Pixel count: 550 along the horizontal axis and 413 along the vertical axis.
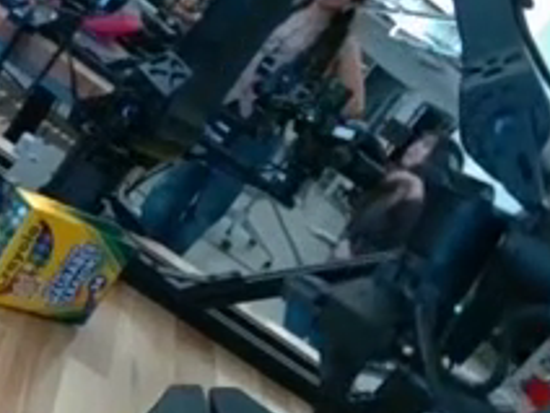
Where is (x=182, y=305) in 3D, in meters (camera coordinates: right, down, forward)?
(-0.087, 0.091, 0.770)

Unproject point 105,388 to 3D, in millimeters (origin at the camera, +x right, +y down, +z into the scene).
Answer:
(-113, 120, 541)

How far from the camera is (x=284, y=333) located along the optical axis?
2.780ft

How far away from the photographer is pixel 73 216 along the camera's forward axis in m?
0.548

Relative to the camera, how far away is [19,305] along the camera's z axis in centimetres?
54.6

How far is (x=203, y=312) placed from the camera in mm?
776

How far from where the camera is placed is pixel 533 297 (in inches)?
23.43

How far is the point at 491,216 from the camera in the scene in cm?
61.1

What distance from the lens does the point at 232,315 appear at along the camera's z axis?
0.799 meters

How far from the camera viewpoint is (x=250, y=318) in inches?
32.32

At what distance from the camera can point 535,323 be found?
593mm

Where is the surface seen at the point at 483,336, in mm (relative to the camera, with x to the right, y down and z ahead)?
(144, 93, 617)
